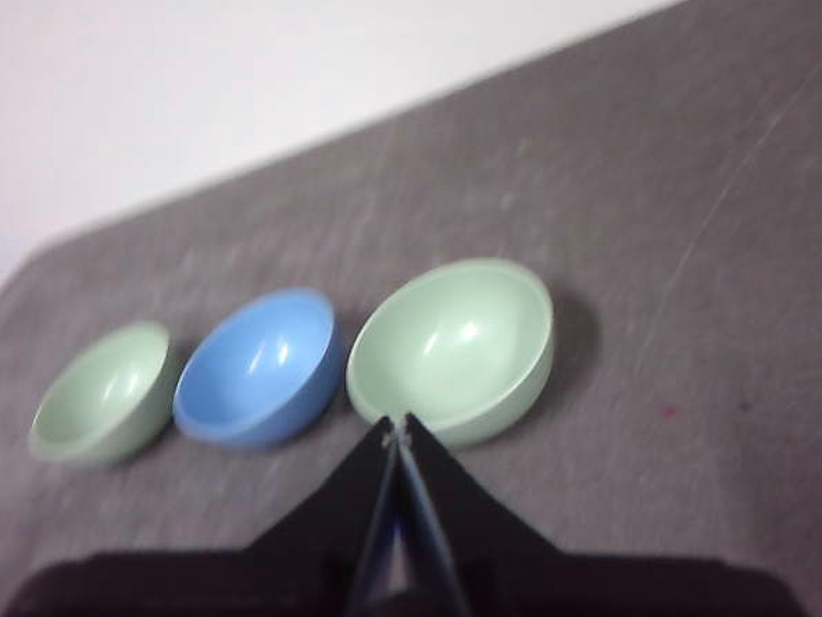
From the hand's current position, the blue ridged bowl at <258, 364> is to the left.
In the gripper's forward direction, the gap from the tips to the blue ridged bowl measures 0.367 metres.
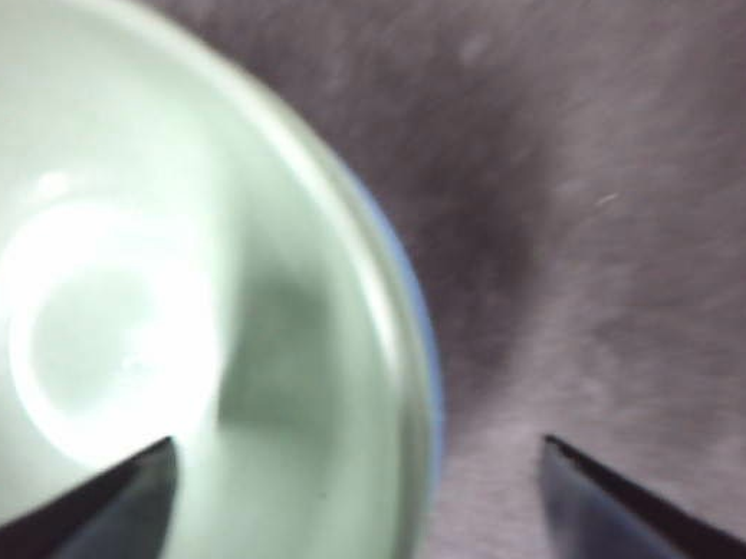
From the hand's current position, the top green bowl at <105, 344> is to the left.
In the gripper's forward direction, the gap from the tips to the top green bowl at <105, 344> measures 0.041 metres.
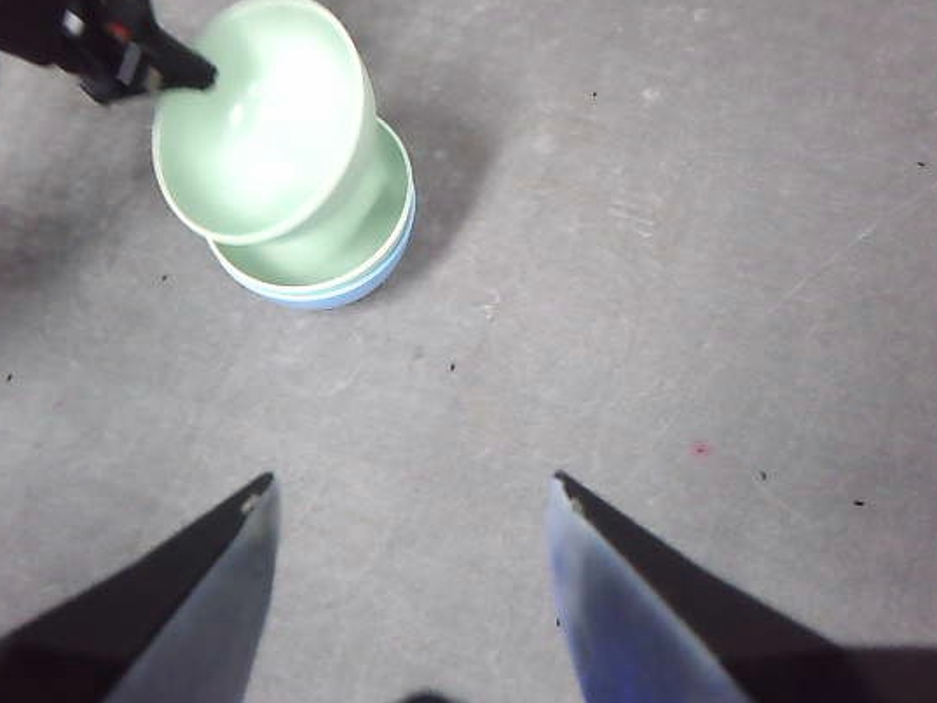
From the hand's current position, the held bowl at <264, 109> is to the left.
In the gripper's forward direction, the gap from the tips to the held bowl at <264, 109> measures 0.353 metres.
